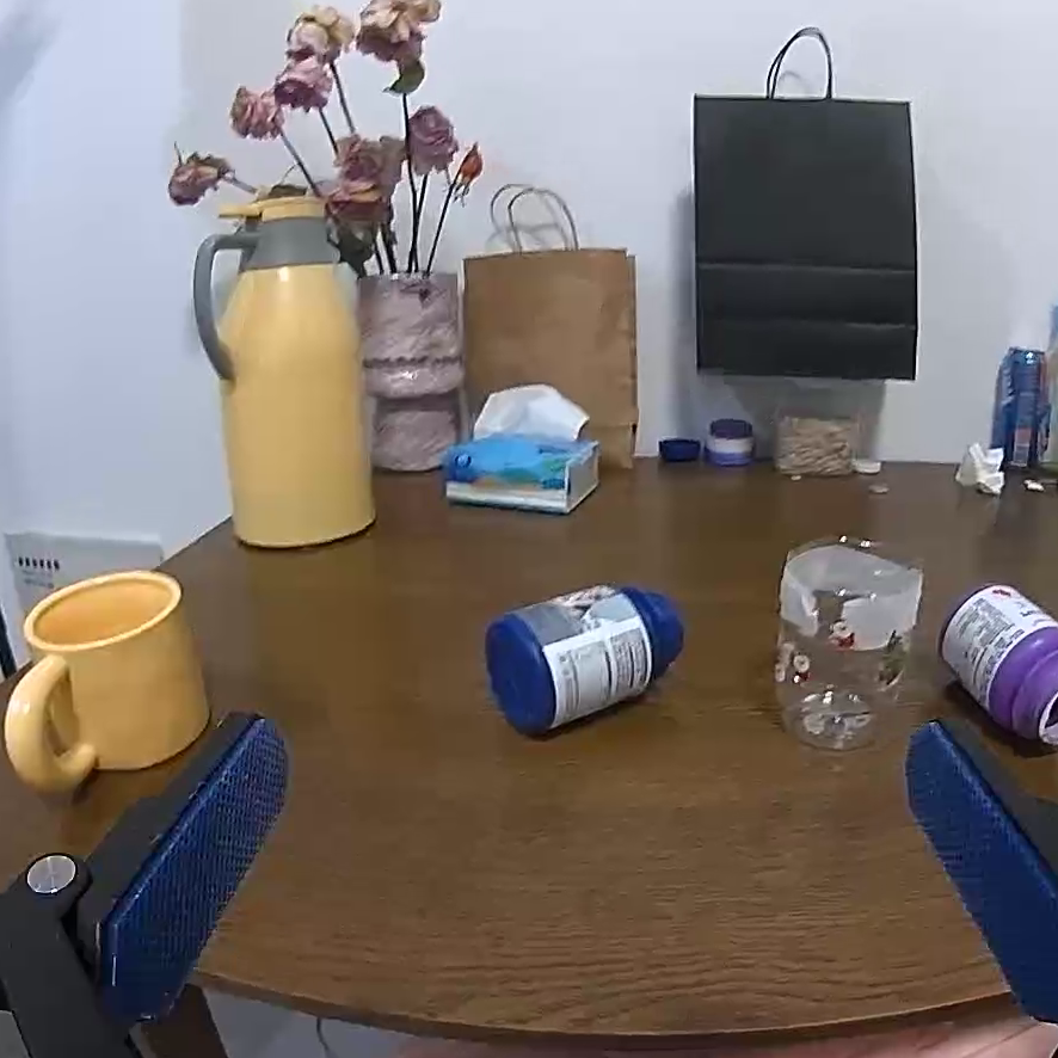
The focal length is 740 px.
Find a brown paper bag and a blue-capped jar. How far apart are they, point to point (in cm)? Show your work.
Brown paper bag: pixel (549, 318), depth ≈ 84.8 cm
Blue-capped jar: pixel (570, 658), depth ≈ 33.9 cm
Difference in the image plane ≈ 29.5 cm
Depth difference = 84.8 − 33.9 = 50.9 cm
Straight-line distance = √(difference in the image plane² + depth difference²) = √(29.5² + 50.9²) = 58.8 cm
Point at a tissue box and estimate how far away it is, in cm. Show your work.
Pixel: (496, 469)
Opposite edges: (518, 508), (522, 436)
Size in pixels = √((522 − 518)² + (508 − 436)²) = 72 px
True size ≈ 7.0 cm
Distance from the camera = focal length × true size / size in pixels = 740 × 7.0 / 72 = 71.9 cm
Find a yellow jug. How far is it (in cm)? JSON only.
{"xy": [284, 350], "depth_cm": 56.8}
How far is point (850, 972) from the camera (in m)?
0.211
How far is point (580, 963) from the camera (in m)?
0.224
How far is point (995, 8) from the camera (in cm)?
71.5
